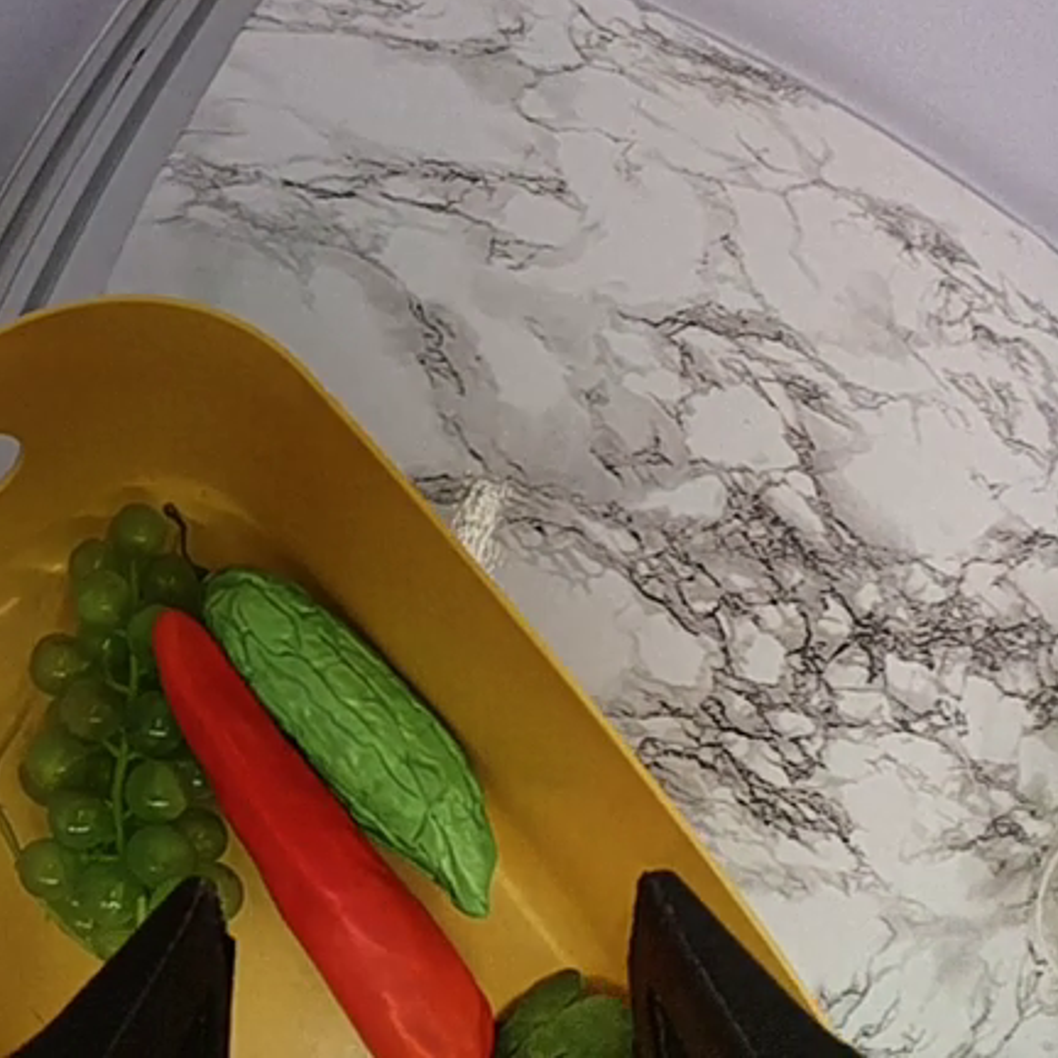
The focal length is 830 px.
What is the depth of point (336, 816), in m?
0.227
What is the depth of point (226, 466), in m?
0.248
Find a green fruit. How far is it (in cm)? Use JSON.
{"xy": [383, 750], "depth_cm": 23.1}
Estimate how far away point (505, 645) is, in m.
0.181
